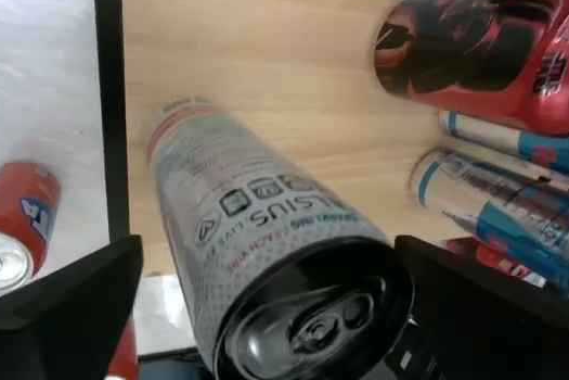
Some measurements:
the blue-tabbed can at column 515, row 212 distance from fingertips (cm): 19.0
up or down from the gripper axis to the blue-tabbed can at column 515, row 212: down
